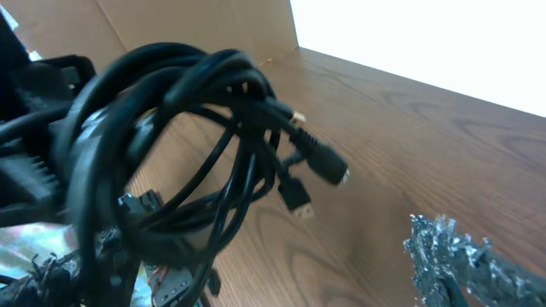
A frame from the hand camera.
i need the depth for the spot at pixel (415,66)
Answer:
30 in
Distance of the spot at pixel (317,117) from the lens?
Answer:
30 in
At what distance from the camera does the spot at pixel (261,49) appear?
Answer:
42 in
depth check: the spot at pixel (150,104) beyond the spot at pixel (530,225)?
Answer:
no
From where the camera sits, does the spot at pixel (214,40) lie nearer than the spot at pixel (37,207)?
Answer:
no
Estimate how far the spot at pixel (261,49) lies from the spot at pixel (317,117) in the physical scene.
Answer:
18 in
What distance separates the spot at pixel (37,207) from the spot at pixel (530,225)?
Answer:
23 in
